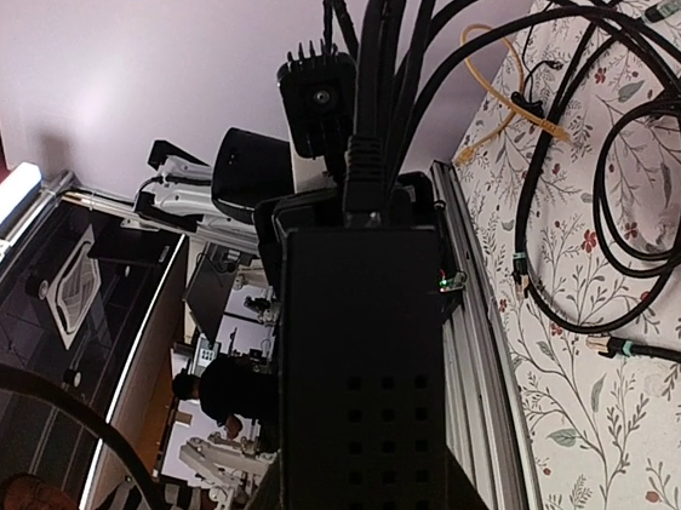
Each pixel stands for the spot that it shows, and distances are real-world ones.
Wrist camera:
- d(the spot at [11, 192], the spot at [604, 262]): 91.7 centimetres
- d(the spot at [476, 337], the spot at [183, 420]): 395.2 centimetres
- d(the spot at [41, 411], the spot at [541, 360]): 446.3 centimetres
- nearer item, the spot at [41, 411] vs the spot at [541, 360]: The spot at [541, 360]
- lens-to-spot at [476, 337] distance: 43.4 centimetres
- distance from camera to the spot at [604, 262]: 27.6 centimetres
